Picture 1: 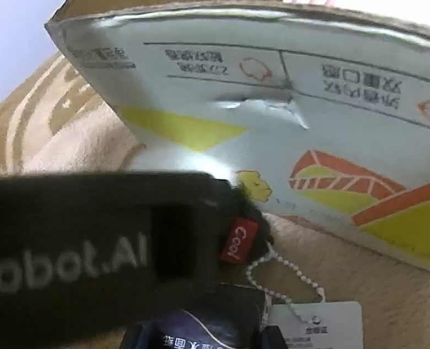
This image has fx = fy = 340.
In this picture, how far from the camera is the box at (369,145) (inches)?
Around 3.0 inches.
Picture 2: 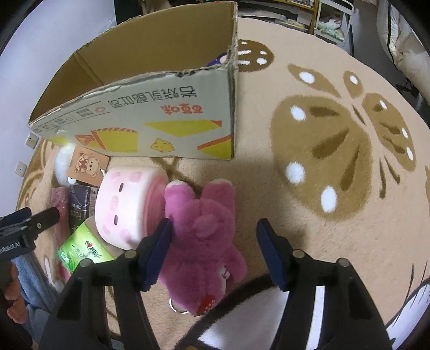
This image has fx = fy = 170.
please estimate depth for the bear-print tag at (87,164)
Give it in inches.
Maybe 6.1 inches.
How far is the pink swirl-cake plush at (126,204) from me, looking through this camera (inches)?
Maybe 4.3 inches.
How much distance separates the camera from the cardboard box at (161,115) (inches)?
Looks like 3.8 inches.
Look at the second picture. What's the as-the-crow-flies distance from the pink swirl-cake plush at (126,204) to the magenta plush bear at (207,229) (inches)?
Looks like 2.4 inches.
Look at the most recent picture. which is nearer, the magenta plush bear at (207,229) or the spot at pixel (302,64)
The magenta plush bear at (207,229) is nearer the lens.
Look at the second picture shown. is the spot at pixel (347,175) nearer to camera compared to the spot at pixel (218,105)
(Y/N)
N
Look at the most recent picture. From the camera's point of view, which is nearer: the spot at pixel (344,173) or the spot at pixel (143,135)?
That's the spot at pixel (143,135).
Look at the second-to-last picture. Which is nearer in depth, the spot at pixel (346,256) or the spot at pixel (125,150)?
The spot at pixel (346,256) is nearer the lens.
